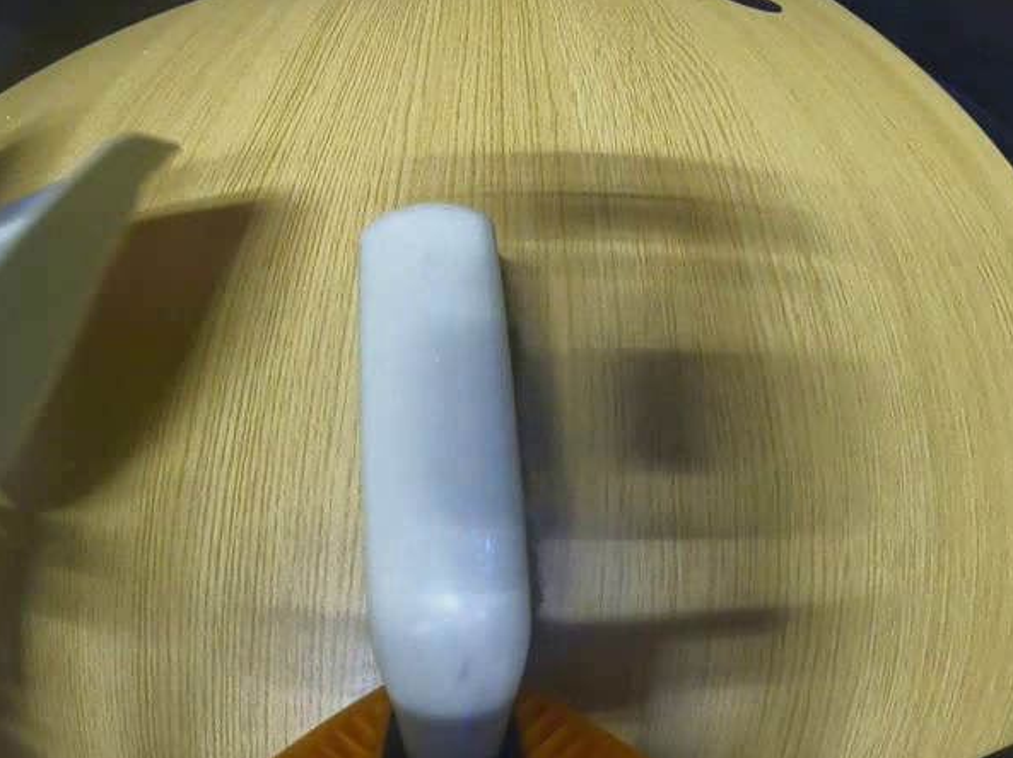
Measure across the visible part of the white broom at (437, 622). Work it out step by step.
Physical size ≈ 3.3 cm
Edges: (370, 626), (532, 617)
Size in the image = √((532 - 370)² + (626 - 617)²) = 162 px
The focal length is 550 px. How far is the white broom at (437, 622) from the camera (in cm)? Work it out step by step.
Depth = focal length × physical size / size in the image = 550 × 3.3 / 162 = 11.2 cm
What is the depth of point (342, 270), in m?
0.166
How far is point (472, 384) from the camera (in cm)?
11.1
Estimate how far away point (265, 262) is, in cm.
17.1
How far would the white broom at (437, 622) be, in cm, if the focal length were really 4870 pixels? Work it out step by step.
Depth = focal length × physical size / size in the image = 4870 × 3.3 / 162 = 99.2 cm
